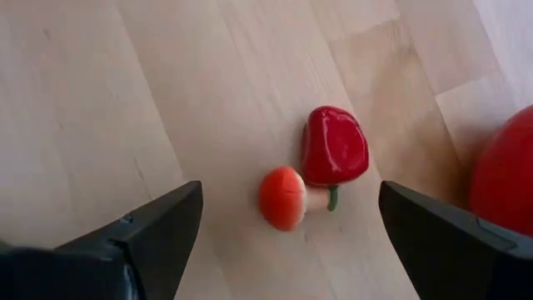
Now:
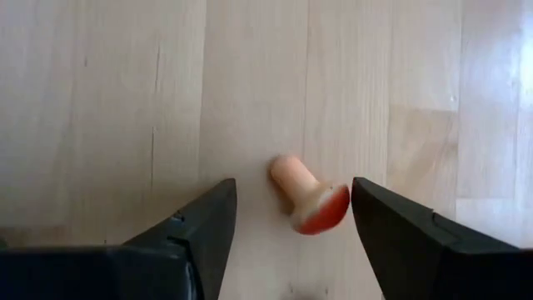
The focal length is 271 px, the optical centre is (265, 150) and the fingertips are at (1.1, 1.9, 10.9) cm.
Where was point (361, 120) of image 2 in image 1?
[305, 67]
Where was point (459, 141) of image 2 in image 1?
[413, 42]
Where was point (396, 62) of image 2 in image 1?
[318, 3]
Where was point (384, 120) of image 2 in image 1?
[328, 57]
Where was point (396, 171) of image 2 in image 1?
[359, 96]
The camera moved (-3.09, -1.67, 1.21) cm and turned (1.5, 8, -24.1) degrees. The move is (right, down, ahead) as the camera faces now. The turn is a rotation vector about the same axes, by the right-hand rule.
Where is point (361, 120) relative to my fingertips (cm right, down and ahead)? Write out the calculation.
Same point in image 1: (305, 67)
Lens distortion: small
Without the rotation = (305, 67) rotated by (-1.5, -8, 24.1) degrees = (296, 91)
Parallax in x = 296 - 361 = -65 px
Pixels from centre = 296 - 265 = 31 px
Depth = (focal length · move right - pixels from centre · move ahead) / parallax = (271 · (-3.09) - 31 · 1.21) / (-65) = (-837.39 - 37.51) / (-65) = -874.9 / (-65) = 13.5 cm
Right of the camera = (x - centre x) · depth / focal length = (361 - 265) · 13.5 / 271 = 4.8 cm
Down from the camera = (y - centre y) · depth / focal length = (120 - 150) · 13.5 / 271 = -1.5 cm
From the fingertips = (right, down, depth) - fingertips = (4.8, -1.5, 13.5) - (1.1, 1.9, 10.9) = (3.7, -3.4, 2.6) cm
Between the fingers? no
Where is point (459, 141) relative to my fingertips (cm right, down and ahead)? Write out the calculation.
Same point in image 1: (413, 42)
Lens distortion: small
Without the rotation = (413, 42) rotated by (-1.5, -8, 24.1) degrees = (394, 114)
Parallax in x = 394 - 459 = -65 px
Pixels from centre = 394 - 265 = 129 px
Depth = (focal length · move right - pixels from centre · move ahead) / parallax = (271 · (-3.09) - 129 · 1.21) / (-65) = (-837.39 - 156.09) / (-65) = -993.48 / (-65) = 15.3 cm
Right of the camera = (x - centre x) · depth / focal length = (459 - 265) · 15.3 / 271 = 11.0 cm
Down from the camera = (y - centre y) · depth / focal length = (141 - 150) · 15.3 / 271 = -0.5 cm
From the fingertips = (right, down, depth) - fingertips = (11.0, -0.5, 15.3) - (1.1, 1.9, 10.9) = (9.9, -2.4, 4.4) cm
Between the fingers? no
